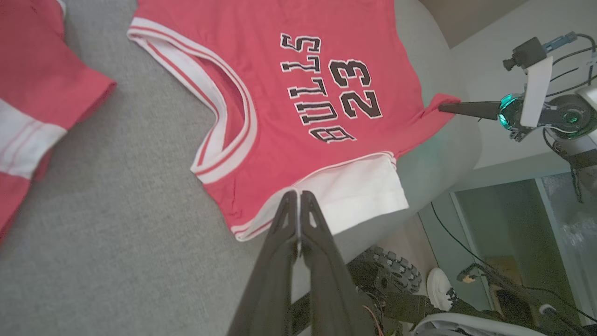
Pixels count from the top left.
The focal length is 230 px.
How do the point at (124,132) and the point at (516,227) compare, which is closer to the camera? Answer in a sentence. The nearer one is the point at (124,132).
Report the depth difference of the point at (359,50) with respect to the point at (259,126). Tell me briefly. About 12.4 centimeters further away.
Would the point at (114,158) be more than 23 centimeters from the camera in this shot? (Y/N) N
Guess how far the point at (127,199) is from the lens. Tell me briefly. Somewhere near 17.1 centimeters.
